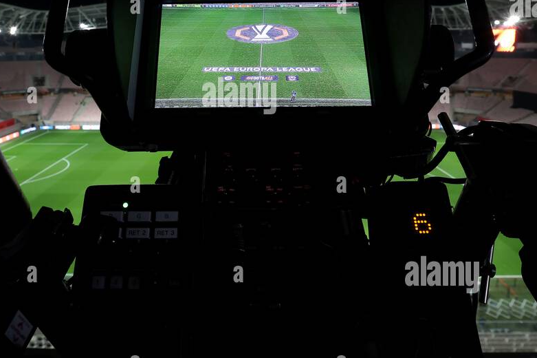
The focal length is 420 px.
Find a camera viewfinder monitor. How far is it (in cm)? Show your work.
Location: (262, 54)
Edges: (158, 54), (365, 56)
Span in the image = √((365 - 158)² + (56 - 54)²) = 207 px
Real span ≈ 18.0 cm
Distance = focal length · real span / span in the image = 420 · 18.0 / 207 = 36.5 cm
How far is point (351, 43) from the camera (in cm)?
36.7
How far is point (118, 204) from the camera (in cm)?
34.4
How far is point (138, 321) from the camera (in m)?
0.330
